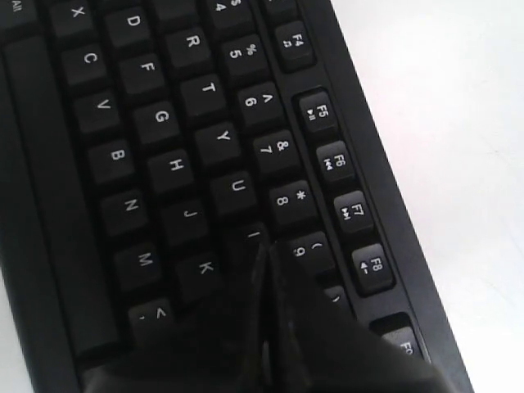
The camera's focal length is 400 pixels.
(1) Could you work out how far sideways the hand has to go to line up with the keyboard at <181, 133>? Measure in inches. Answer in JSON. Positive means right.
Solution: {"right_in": -1.2}
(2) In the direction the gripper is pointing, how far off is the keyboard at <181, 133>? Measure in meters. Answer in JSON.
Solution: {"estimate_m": 0.043}
